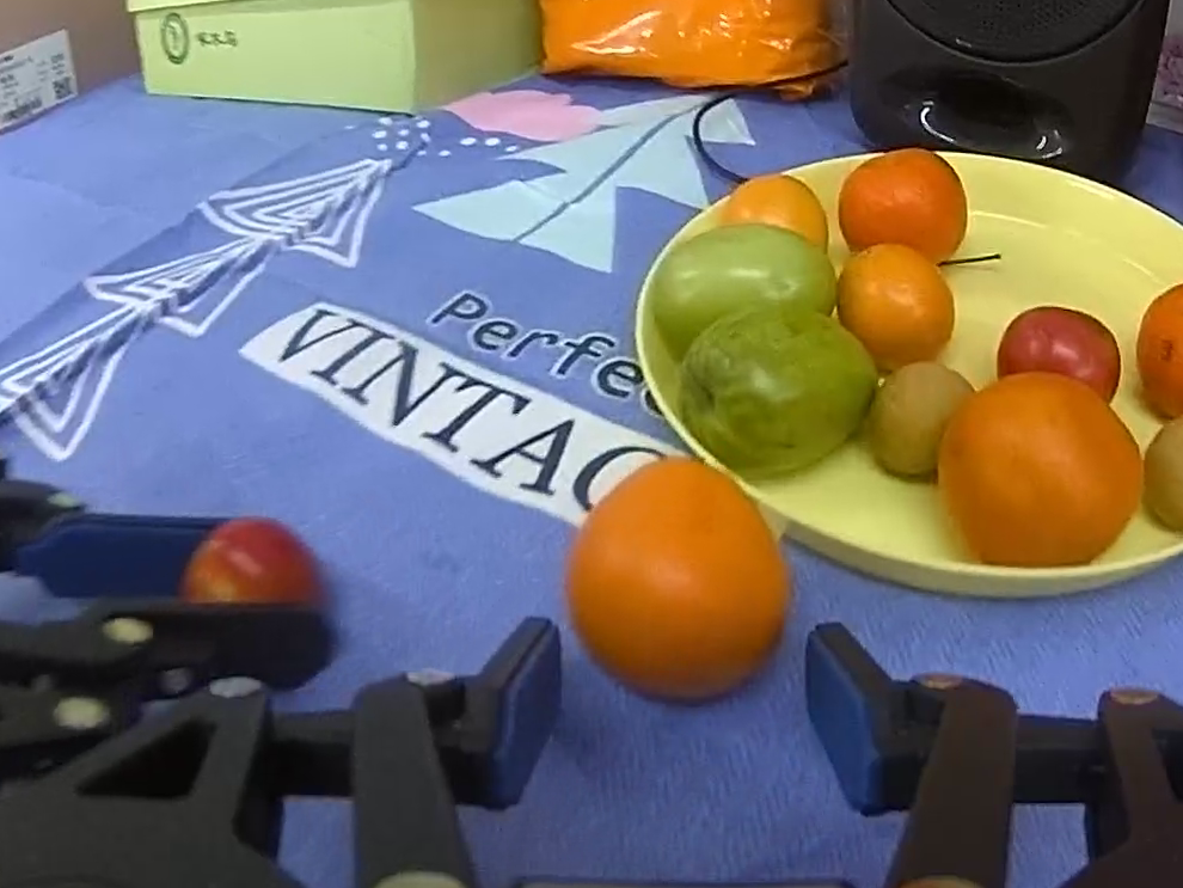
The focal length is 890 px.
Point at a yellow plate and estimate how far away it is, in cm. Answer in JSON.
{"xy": [1064, 231], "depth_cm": 28.0}
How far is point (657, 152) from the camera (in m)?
0.351
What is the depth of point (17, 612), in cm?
17.3
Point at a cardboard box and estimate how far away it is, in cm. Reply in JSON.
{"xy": [12, 56], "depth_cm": 47.1}
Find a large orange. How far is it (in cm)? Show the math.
Location: (675, 577)
Endpoints: (596, 503), (761, 668)
Apparent size = √((761 - 596)² + (668 - 503)²) = 233 px
Physical size ≈ 4.2 cm
Distance = focal length · physical size / apparent size = 890 · 4.2 / 233 = 16.0 cm
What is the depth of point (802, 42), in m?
0.378
